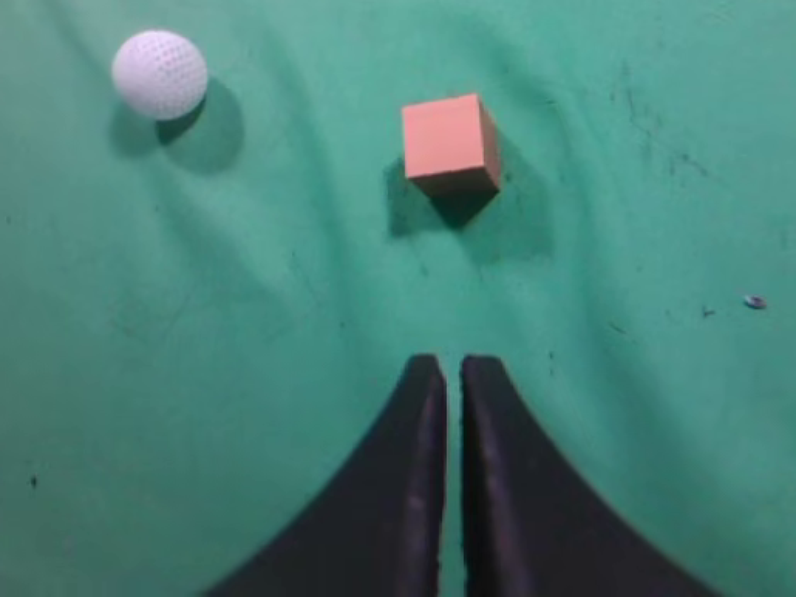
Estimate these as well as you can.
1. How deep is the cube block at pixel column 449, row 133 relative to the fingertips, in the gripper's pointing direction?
about 6.9 inches
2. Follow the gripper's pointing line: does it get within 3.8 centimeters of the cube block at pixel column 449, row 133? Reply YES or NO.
YES
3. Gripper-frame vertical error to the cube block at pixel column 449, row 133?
down 1.0 inches
